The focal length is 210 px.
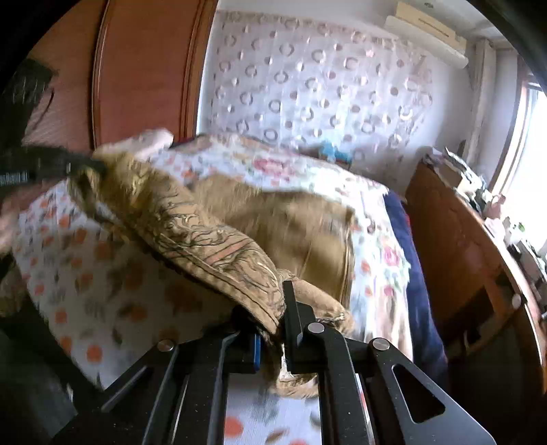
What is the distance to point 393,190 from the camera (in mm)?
1974

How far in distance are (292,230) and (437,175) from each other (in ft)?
5.976

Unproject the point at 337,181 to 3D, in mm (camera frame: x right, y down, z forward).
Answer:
(415, -336, 1291)

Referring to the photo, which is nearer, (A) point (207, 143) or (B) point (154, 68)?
(B) point (154, 68)

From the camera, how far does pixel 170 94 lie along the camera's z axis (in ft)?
3.220

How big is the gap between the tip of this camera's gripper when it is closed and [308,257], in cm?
12.2

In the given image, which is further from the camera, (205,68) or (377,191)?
(205,68)

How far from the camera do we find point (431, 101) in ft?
4.279

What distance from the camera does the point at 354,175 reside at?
1409 mm

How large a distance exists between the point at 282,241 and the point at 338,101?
6.515 feet

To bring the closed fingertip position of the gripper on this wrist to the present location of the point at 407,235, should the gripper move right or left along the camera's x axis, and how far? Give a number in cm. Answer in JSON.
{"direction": "right", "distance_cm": 73.1}

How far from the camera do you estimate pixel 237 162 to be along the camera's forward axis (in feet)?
4.063

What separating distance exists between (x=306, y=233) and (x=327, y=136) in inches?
77.80

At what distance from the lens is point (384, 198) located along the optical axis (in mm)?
1257

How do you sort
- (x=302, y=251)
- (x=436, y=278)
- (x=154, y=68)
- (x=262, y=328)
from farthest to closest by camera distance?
(x=436, y=278) > (x=154, y=68) > (x=302, y=251) > (x=262, y=328)

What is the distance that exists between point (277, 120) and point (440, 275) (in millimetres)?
1982

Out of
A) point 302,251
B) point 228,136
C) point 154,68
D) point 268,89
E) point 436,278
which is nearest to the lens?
point 302,251

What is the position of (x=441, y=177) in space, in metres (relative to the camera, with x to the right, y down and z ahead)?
(1.387, -0.465, 1.294)

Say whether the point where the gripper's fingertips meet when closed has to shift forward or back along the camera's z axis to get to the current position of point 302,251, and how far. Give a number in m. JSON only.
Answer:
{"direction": "forward", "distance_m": 0.121}

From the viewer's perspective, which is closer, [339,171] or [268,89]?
[339,171]

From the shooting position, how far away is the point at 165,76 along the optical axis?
2.828ft

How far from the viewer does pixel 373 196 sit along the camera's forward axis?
1228 millimetres

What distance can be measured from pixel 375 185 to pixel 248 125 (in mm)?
1445

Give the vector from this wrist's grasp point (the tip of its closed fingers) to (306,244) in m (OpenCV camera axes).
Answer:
(0.040, -0.024, 0.127)

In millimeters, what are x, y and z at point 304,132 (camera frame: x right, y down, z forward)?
(314, -1023, 1956)

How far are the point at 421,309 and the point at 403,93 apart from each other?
1884mm

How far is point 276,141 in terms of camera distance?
2083 mm
